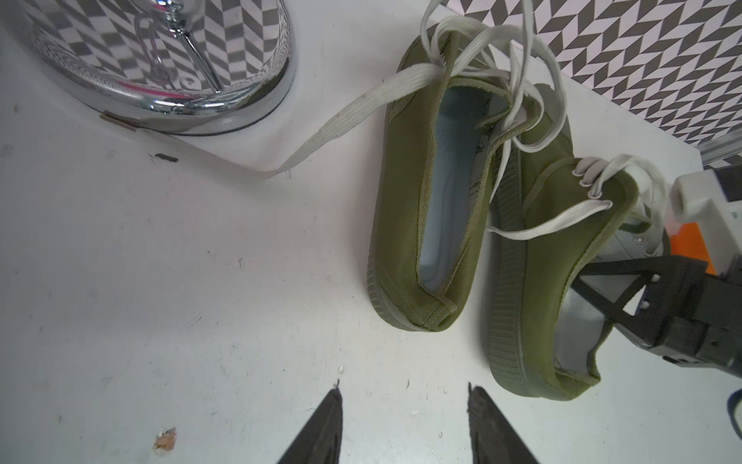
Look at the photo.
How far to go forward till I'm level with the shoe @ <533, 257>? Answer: 12.7 cm ahead.
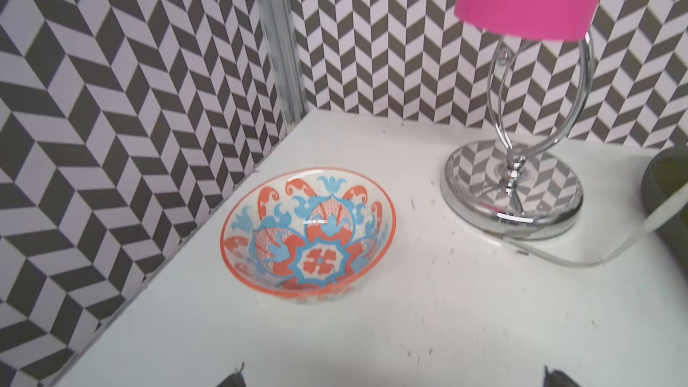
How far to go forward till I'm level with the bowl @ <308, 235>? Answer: 16.4 cm ahead.
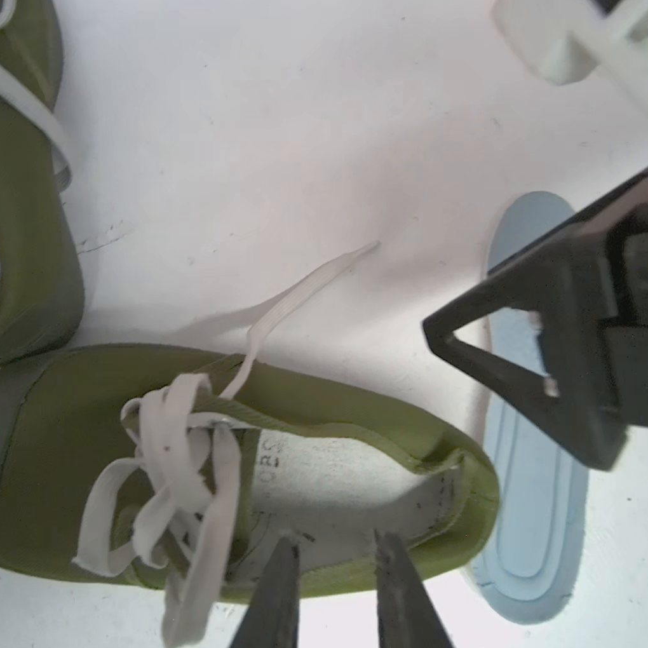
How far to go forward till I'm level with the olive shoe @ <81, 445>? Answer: 8.6 cm ahead.
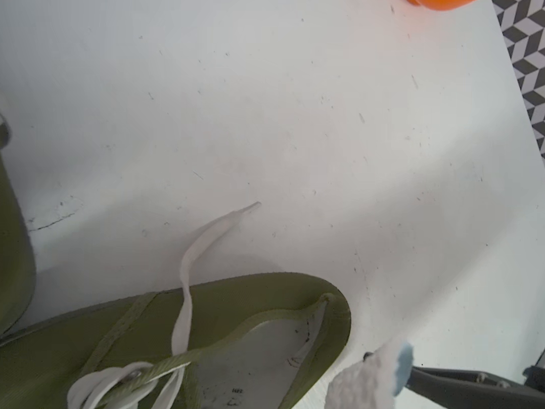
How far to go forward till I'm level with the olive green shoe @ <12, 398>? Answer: 4.7 cm ahead.
